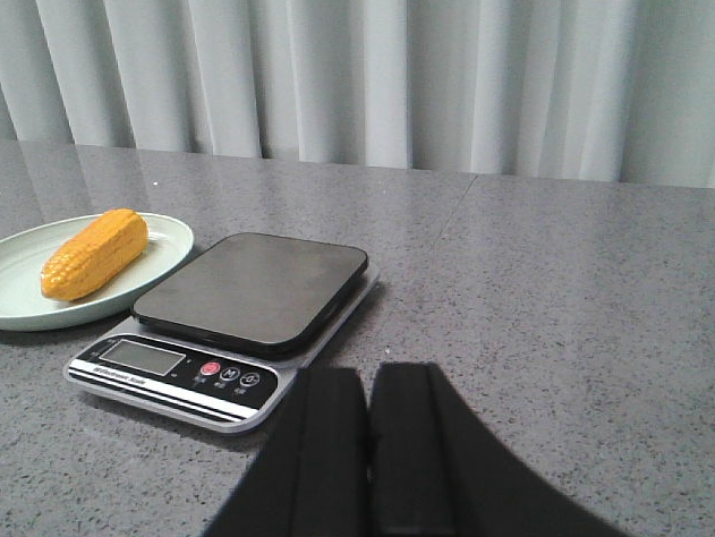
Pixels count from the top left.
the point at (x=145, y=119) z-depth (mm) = 894
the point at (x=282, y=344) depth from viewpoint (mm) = 350
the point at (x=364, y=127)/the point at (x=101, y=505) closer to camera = point at (x=101, y=505)
